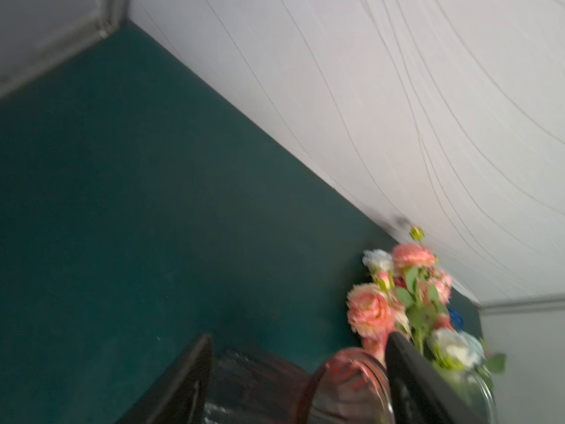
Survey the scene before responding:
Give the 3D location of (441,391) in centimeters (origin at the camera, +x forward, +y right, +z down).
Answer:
(6.5, 4.3, 4.5)

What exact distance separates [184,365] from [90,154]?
0.351 m

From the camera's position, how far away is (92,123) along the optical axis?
348mm

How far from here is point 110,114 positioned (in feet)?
1.193

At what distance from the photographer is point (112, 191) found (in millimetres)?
331

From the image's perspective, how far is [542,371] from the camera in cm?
63.0

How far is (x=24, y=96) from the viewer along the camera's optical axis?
31.8 cm

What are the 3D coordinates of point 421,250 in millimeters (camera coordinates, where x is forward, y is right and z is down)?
(494, 283, 74)

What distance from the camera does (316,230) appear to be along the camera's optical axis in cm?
50.1

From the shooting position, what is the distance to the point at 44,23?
34.0 cm

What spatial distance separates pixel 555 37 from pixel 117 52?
59.1 centimetres

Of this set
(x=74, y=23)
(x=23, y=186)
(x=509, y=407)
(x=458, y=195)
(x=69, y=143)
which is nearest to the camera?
(x=23, y=186)

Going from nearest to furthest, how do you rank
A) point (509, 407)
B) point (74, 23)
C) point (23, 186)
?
1. point (23, 186)
2. point (74, 23)
3. point (509, 407)

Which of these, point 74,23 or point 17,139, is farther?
point 74,23

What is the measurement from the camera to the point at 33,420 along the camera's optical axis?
0.771 ft

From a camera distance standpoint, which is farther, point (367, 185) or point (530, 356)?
point (530, 356)

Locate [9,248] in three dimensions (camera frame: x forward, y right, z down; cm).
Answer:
(26.5, -26.8, 3.3)

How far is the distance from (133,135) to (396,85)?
1.299ft

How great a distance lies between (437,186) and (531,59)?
0.238 metres

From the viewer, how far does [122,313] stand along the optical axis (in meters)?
0.293

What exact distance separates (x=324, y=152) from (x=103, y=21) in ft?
1.367

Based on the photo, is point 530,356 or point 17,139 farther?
point 530,356

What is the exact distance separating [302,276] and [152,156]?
0.294 metres
